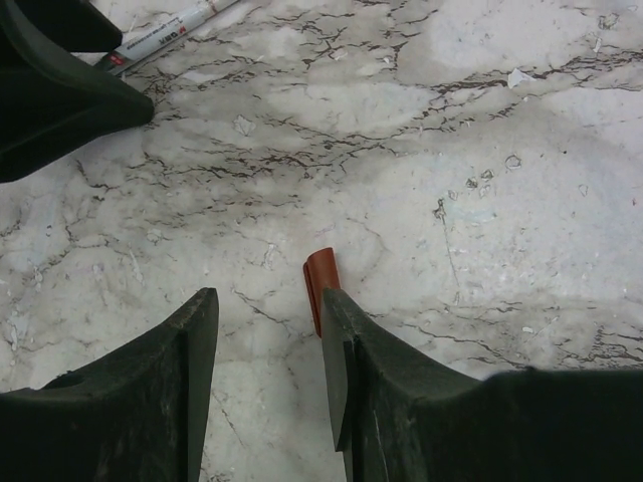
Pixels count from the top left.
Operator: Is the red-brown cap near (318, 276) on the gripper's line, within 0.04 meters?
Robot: Yes.
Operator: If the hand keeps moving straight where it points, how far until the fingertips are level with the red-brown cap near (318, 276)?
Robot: Around 0.024 meters.
